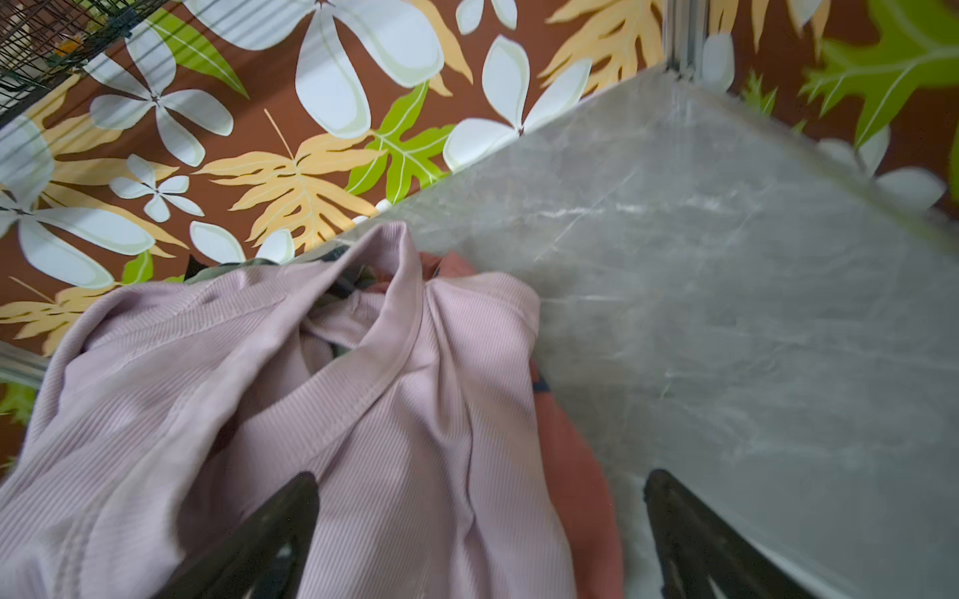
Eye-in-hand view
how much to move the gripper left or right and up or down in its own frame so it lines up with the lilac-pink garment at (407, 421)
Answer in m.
left 0.030 metres, down 0.024 metres

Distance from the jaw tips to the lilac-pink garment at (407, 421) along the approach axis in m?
approximately 0.048 metres

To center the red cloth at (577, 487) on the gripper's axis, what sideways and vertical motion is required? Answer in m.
right 0.053 metres, down 0.074 metres

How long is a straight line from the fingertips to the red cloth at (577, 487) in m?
approximately 0.105 metres

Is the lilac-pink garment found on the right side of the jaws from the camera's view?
no

